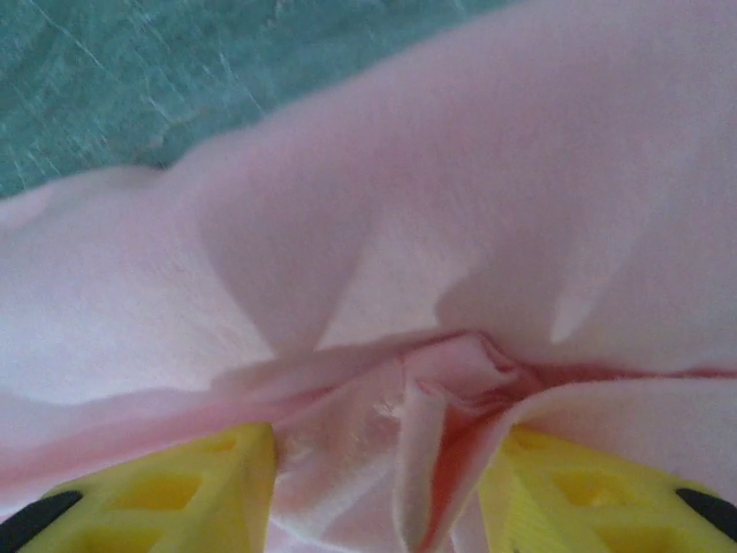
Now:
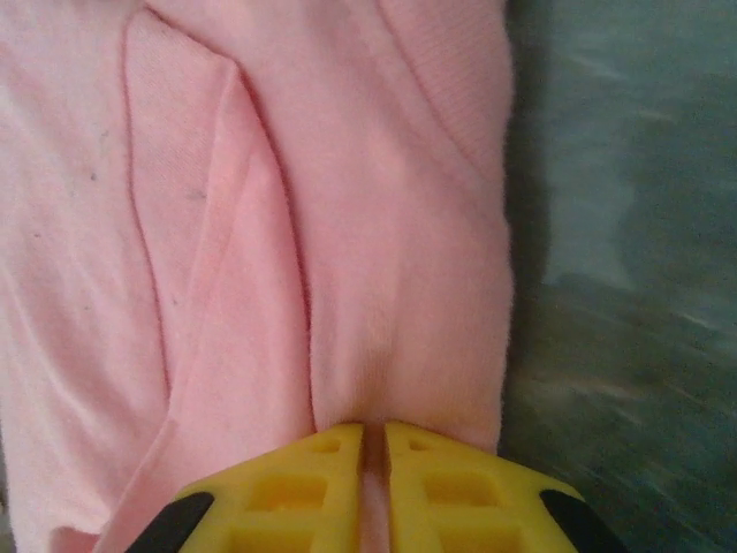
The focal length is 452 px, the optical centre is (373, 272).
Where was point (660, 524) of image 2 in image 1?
out of view
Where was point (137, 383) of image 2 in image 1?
out of view
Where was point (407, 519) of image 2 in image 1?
on the gripper
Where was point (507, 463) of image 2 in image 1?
on the gripper
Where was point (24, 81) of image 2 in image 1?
out of view
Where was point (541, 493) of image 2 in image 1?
on the gripper
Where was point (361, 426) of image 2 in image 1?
on the gripper
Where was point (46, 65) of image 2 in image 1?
out of view
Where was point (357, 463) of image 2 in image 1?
on the gripper
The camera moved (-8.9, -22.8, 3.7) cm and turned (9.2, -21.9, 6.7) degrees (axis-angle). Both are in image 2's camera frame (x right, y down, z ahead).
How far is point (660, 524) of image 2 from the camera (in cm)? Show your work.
Match in image 1: out of view, so can't triangulate
Depth by eye ~ 6.8 cm
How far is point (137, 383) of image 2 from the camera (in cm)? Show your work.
Match in image 1: out of view, so can't triangulate
Depth by eye ~ 14.4 cm
